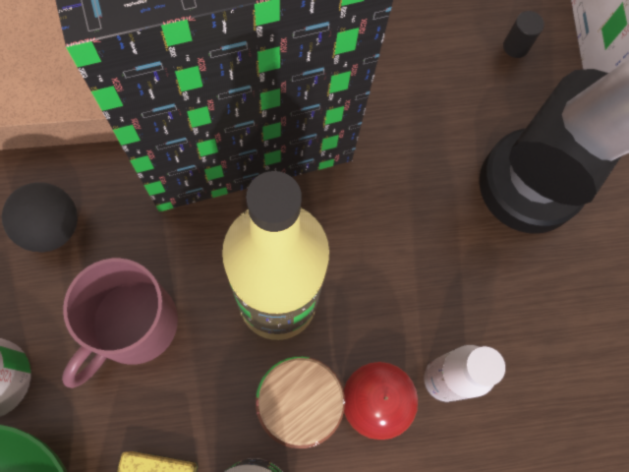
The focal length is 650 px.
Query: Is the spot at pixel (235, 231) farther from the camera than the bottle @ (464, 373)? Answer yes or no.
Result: no
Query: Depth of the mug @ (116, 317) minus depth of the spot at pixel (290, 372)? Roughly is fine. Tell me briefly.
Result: Estimated 110 millimeters.
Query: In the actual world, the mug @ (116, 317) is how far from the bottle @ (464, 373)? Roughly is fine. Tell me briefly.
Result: Estimated: 330 millimeters.
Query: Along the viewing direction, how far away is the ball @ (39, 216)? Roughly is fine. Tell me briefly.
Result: Depth: 591 millimeters.
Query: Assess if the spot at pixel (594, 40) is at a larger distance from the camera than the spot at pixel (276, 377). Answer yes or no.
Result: yes
